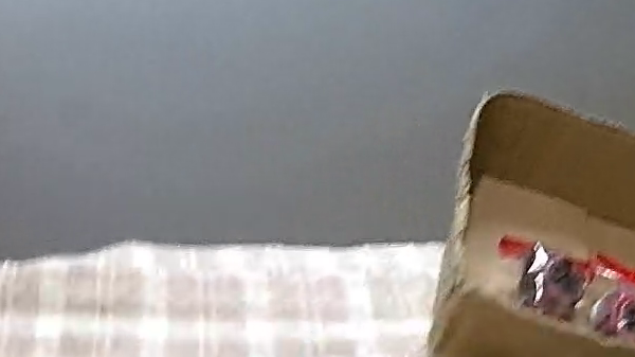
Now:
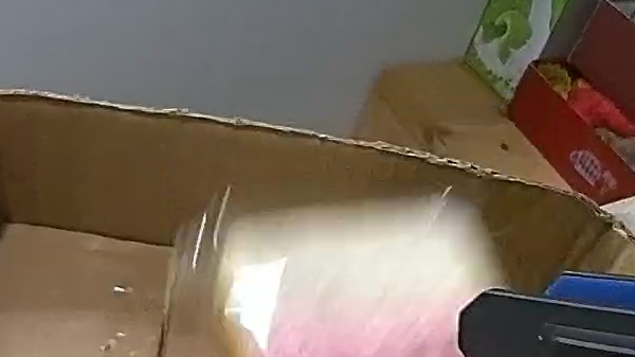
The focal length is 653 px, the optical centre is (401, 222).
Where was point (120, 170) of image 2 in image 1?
[570, 155]
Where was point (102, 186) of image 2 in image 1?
[554, 164]
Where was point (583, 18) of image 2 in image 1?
out of view
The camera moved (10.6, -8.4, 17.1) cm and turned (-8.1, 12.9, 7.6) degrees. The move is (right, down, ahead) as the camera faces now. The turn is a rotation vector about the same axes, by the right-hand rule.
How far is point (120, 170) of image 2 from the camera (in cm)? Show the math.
Same point in image 1: (570, 155)
Lens distortion: too large to triangulate
Depth by eye ≈ 21.7 cm
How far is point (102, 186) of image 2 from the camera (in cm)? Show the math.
Same point in image 1: (554, 164)
Lens distortion: too large to triangulate
Depth by eye ≈ 22.1 cm
